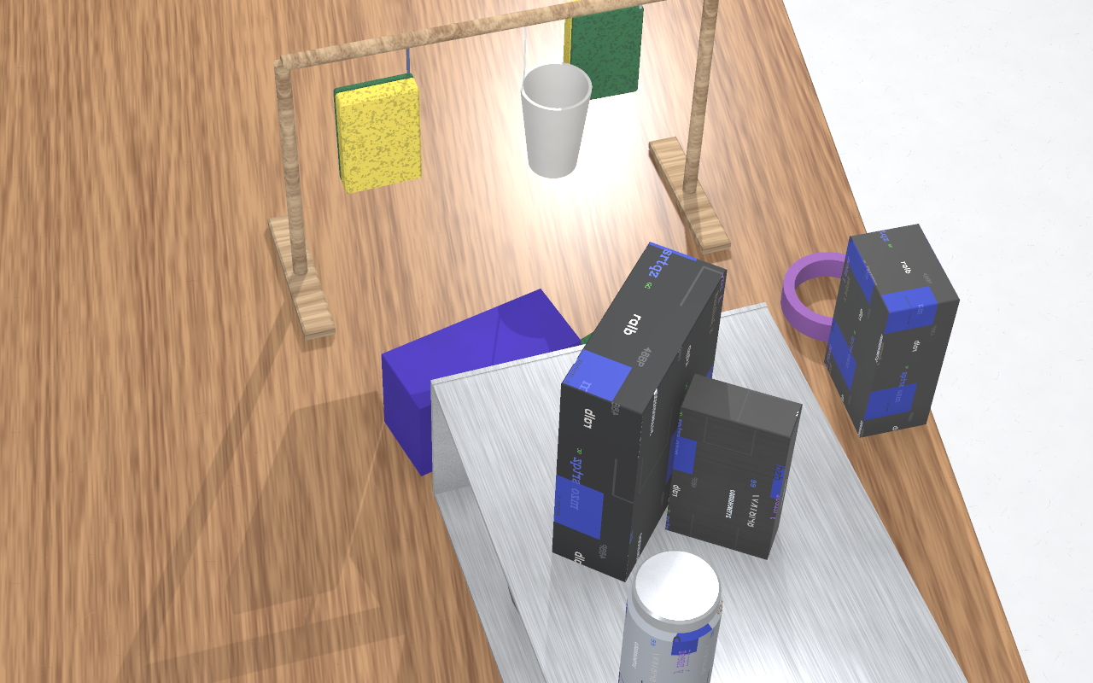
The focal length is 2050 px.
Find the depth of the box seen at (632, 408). ~4.7 feet.
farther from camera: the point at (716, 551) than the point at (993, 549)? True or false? False.
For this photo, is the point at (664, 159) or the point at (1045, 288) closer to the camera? The point at (664, 159).
